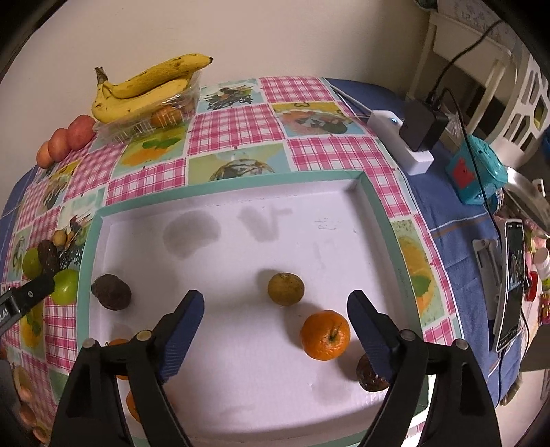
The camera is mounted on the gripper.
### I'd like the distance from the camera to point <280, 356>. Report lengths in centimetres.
14.5 centimetres.

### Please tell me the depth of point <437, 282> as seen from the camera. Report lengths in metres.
0.171 metres.

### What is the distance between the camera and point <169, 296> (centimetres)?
16.4 centimetres.

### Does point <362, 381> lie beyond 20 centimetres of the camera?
No.

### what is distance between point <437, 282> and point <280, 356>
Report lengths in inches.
6.9 inches.

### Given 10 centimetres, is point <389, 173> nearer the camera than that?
No.

